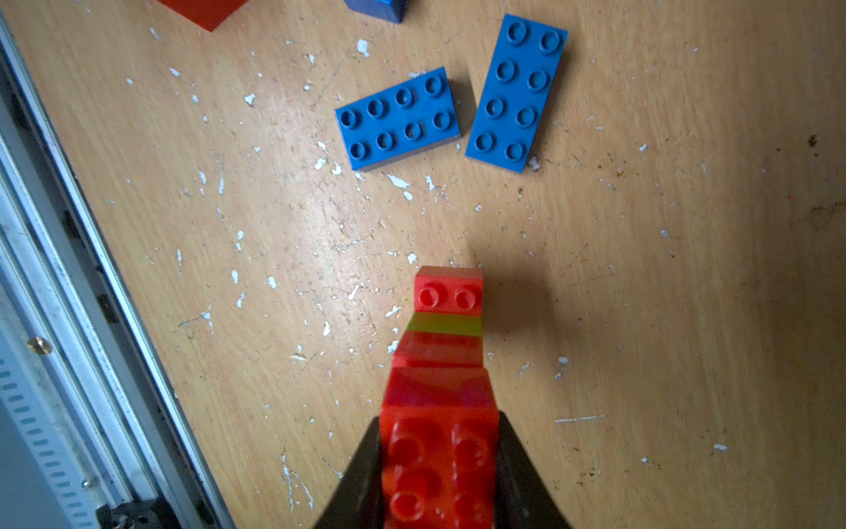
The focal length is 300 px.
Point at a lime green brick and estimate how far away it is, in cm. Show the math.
Location: (427, 322)
Edges: (410, 320), (481, 326)
Apparent span = sqrt((481 - 410)^2 + (326 - 320)^2) = 71 px
True span ≈ 2.9 cm
Depth = focal length * true span / apparent span = 300 * 2.9 / 71 = 12.3 cm
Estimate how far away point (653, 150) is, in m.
0.160
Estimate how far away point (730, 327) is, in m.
0.173
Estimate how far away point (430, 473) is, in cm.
7.3
